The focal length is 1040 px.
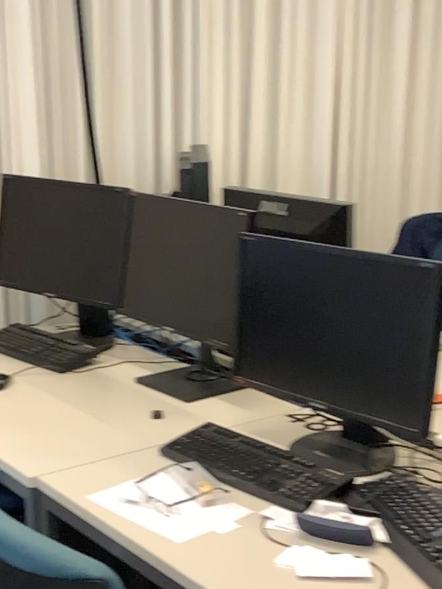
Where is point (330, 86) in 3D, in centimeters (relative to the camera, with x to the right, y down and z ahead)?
(45, -86, 442)

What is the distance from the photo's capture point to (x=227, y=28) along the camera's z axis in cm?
406

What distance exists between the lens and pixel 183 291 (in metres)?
2.78

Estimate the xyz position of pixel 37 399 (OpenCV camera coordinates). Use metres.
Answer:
(-0.49, 0.28, 2.74)

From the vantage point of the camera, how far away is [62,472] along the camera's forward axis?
2255mm

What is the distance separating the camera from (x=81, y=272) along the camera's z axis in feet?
10.3

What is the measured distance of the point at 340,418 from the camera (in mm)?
2439

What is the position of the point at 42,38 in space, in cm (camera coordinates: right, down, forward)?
(-61, -87, 359)

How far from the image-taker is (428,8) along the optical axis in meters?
4.70

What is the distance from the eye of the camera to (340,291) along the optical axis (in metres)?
2.22

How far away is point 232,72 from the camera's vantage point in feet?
13.5

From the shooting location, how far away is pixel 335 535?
193 centimetres
